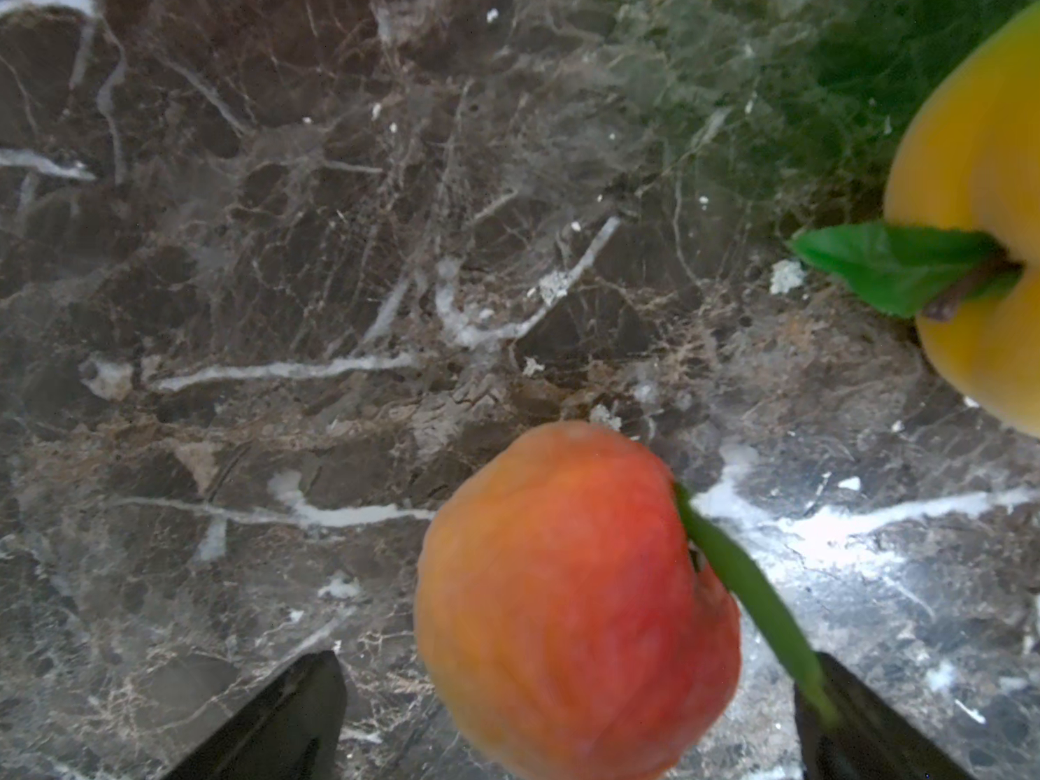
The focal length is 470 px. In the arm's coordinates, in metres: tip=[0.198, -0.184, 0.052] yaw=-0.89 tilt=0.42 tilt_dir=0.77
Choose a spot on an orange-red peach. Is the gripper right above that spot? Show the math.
Orange-red peach: at (573, 607)
Where the gripper would land: (565, 672)
Offset right in the picture ≈ 0.002 m
Offset up in the picture ≈ 0.022 m
Picture right, in the arm's axes = (cos(yaw), sin(yaw)) = (cos(-0.89), sin(-0.89)) = (0.629, -0.777)
Picture up, in the arm's axes = (-sin(yaw), cos(yaw)) = (0.777, 0.629)
Move = offset right × picture right + offset up × picture up = 0.002 × (0.629, -0.777) + 0.022 × (0.777, 0.629) = (0.018, 0.012) m
Target = tip + move = (0.198, -0.184) + (0.018, 0.012) = (0.216, -0.172) m
Length of the move = √(0.018² + 0.012²) = 0.022 m
Lined up (within 0.02 m)? 0.022 ≥ 0.02, so no
